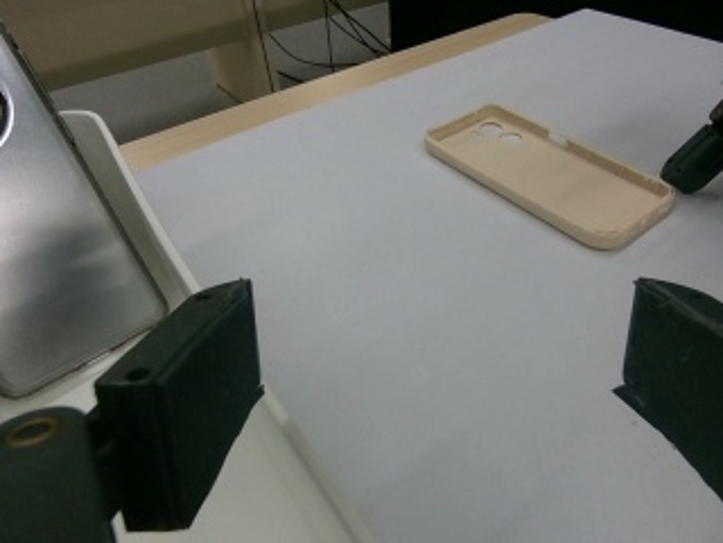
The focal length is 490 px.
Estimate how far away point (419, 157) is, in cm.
37.3
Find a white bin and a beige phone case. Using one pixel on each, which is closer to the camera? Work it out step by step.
White bin: at (116, 159), depth ≈ 19.8 cm
Beige phone case: at (552, 175), depth ≈ 34.8 cm
Comparison: 19.8 < 34.8
Answer: white bin
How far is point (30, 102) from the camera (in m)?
0.221
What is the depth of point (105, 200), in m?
0.237
